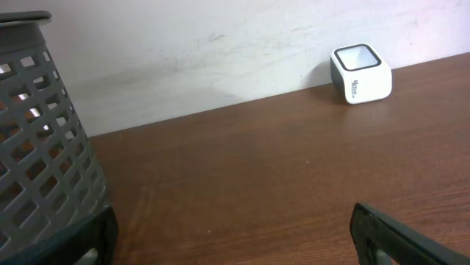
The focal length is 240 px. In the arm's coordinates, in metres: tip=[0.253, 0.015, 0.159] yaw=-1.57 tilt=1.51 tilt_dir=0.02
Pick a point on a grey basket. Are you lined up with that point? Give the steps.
Grey basket: pixel (53, 181)
Where the gripper would land, going straight down: below the image
Offset right in the image ≈ -0.218 m
Offset up in the image ≈ 0.132 m
Image right, in the arm's axes = (cos(yaw), sin(yaw)) = (cos(-1.57), sin(-1.57)) = (0.001, -1.000)
Image up, in the arm's axes = (-sin(yaw), cos(yaw)) = (1.000, 0.001)
Move = offset right × image right + offset up × image up = -0.218 × (0.001, -1.000) + 0.132 × (1.000, 0.001) = (0.132, 0.218) m
Goal = tip + move = (0.253, 0.015) + (0.132, 0.218) = (0.385, 0.233) m
Distance to move = √(0.132² + 0.218²) = 0.255 m
Lined up (within 0.02 m)? 0.255 ≥ 0.02, so no
